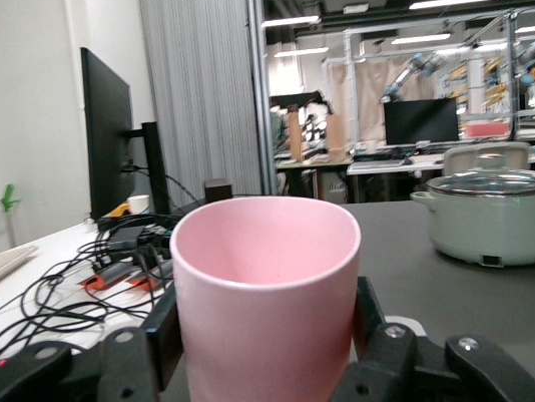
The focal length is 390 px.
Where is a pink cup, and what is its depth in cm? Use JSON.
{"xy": [265, 266], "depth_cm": 15.7}
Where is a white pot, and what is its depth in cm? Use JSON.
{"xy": [495, 217], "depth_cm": 66.5}
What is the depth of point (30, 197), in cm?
222.9
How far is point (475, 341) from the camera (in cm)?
10.4
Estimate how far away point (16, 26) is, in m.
2.155
